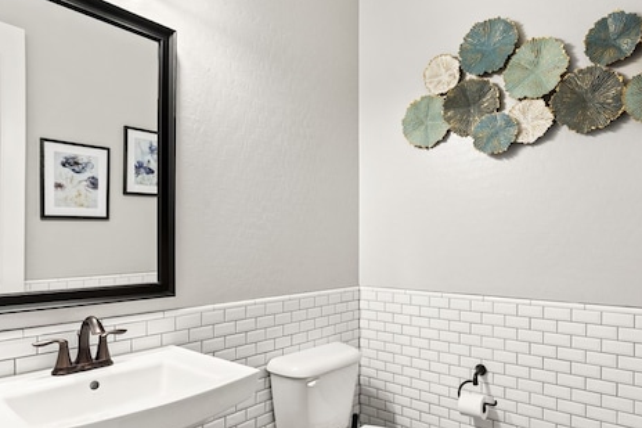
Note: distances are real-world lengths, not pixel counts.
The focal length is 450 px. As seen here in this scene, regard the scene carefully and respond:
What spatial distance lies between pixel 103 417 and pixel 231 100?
1278mm

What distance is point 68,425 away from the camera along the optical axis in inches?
38.2

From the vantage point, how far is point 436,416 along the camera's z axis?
222 cm

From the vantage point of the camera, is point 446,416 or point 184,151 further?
point 446,416

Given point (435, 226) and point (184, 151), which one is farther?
point (435, 226)

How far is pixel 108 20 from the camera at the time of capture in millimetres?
1543

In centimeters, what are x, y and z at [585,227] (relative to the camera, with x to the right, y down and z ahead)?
(109, 6, 184)

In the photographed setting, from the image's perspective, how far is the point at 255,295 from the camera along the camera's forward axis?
6.51ft

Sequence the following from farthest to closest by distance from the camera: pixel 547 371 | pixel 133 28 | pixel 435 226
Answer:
pixel 435 226 > pixel 547 371 > pixel 133 28

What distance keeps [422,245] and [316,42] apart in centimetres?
117

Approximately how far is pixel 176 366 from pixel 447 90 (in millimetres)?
1705

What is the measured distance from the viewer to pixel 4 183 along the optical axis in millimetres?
1332

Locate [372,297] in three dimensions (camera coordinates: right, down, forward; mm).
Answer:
(289, 459, 2498)

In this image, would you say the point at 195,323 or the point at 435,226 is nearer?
the point at 195,323

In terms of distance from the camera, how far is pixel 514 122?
6.53 ft

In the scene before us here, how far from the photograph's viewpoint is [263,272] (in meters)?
2.02

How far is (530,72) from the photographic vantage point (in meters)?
1.95

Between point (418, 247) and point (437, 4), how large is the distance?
123 cm

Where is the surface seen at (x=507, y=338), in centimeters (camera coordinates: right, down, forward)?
(84, 56, 202)

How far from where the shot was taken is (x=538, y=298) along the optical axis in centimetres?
195

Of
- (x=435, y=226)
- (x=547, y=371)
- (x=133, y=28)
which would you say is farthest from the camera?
(x=435, y=226)

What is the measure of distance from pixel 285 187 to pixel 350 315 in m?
0.82

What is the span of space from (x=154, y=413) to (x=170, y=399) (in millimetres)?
50
